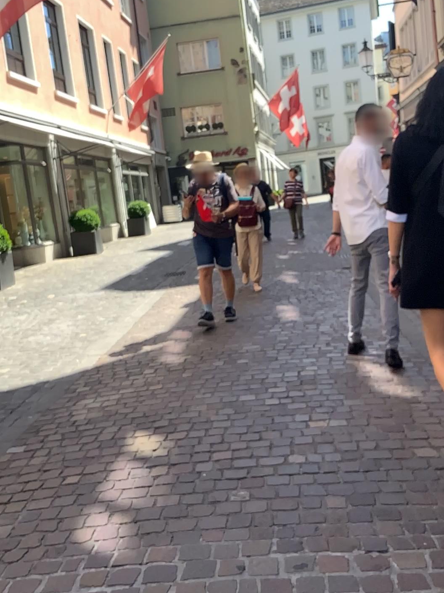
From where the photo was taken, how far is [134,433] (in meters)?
3.77

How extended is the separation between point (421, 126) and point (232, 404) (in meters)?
2.02

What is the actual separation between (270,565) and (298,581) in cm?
13

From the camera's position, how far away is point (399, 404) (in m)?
3.82

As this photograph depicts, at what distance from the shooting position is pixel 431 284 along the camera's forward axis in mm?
2877

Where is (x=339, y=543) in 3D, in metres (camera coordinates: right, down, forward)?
(0.42, 0.88, 2.40)

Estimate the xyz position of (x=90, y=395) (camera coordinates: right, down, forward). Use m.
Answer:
(-0.89, 0.67, 4.62)

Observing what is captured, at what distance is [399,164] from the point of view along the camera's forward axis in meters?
2.89

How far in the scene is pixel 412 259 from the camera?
290 cm

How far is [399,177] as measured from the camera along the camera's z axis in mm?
2902

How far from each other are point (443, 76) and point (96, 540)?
2.31 metres

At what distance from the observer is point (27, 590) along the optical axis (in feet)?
7.70

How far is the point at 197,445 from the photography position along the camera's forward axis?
3.47 m

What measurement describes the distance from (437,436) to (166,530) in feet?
4.82

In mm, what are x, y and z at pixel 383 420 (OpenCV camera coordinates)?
(858, 656, 3578)

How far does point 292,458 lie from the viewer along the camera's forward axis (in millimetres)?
3182
